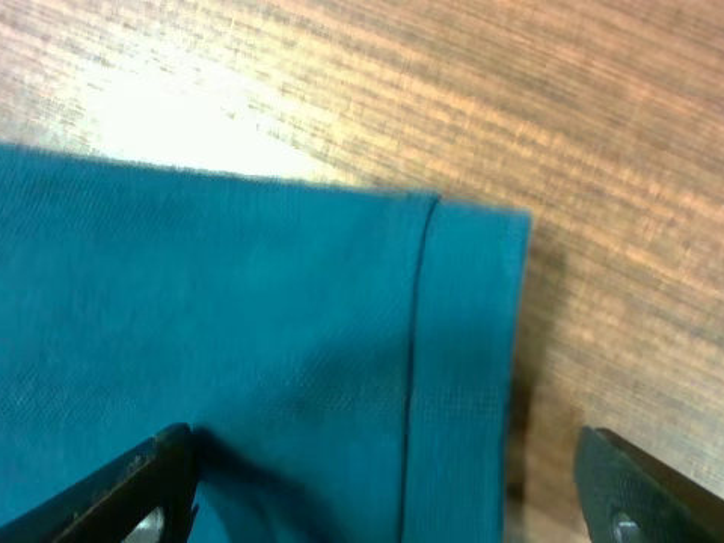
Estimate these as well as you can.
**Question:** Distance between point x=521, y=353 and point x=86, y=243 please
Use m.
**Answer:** Around 0.099 meters

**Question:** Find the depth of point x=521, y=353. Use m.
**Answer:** Around 0.100 meters

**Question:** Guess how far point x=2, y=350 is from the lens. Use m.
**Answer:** Around 0.115 meters

